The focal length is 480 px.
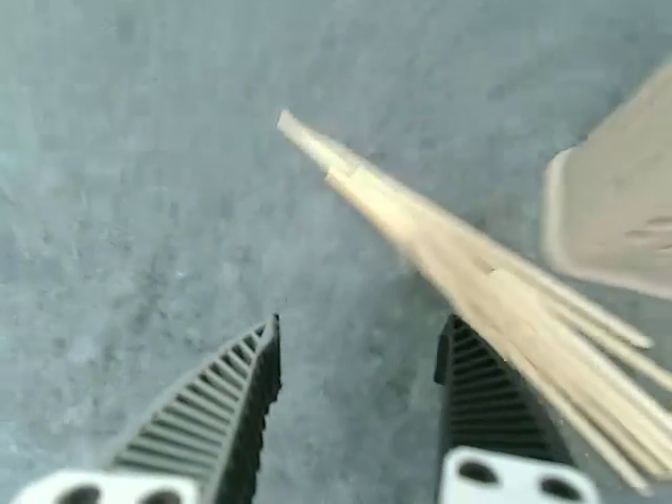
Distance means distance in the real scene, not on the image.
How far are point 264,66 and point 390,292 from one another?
13.8cm

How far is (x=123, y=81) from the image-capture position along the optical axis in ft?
0.805

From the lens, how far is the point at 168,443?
0.084 meters

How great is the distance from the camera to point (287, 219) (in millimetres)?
230

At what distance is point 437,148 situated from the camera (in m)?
0.248

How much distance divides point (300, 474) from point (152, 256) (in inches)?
4.68

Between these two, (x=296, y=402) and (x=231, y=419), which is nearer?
(x=231, y=419)

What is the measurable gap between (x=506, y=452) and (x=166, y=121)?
218 mm

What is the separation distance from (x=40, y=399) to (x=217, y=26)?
207 millimetres

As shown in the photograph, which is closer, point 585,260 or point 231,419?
point 231,419

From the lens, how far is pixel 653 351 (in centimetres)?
21.7

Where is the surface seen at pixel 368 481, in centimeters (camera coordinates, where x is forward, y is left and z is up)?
(20.8, -1.8, -10.1)

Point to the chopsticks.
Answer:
(471, 274)

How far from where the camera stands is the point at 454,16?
0.889ft

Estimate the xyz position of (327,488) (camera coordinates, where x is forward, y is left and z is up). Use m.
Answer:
(0.206, 0.000, -0.104)

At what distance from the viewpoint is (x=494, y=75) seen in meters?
0.261

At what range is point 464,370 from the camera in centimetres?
10.3

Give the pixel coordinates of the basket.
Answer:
[621, 209]
